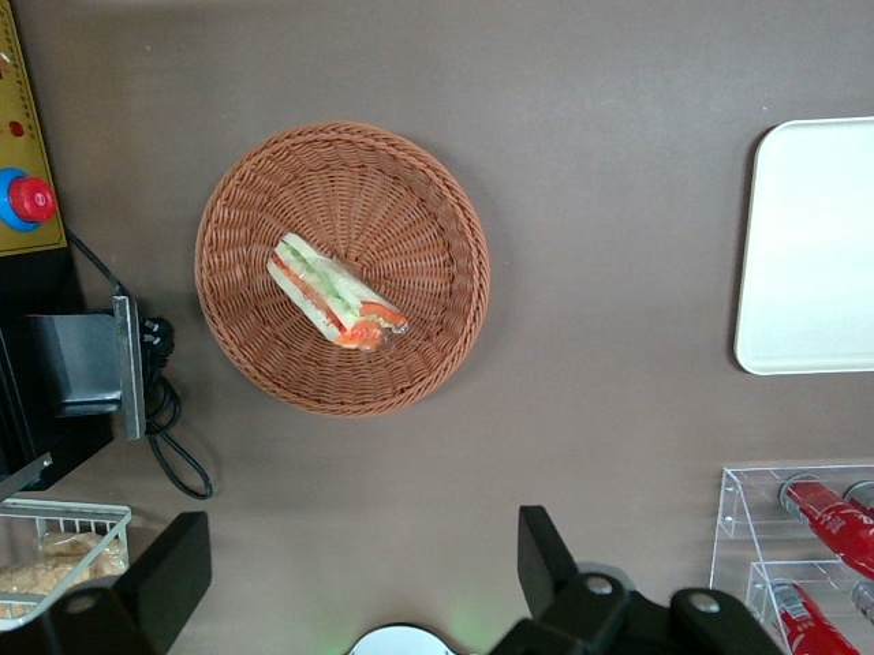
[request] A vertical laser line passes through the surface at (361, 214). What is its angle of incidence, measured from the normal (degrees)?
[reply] 5
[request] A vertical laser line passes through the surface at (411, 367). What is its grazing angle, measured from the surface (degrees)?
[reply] 43
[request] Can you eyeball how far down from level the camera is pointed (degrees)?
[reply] 75
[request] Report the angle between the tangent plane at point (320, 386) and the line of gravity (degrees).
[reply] 37
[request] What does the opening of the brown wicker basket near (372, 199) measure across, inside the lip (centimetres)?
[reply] 27.5
